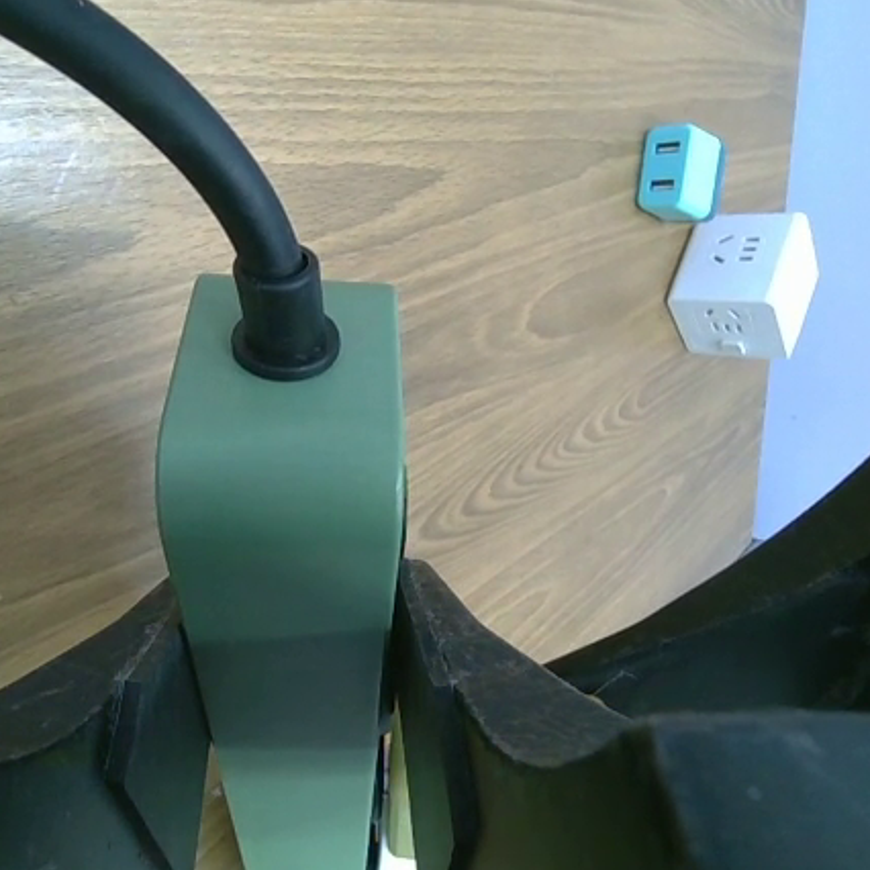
Estimate the white adapter's real width, not how big it looks in the image. Give it in inches. Roughly is fine. Just the number. Answer: 3
Estimate how far from the lens the small teal block is. Give it in inches. Roughly is fine. Just the number. Answer: 15
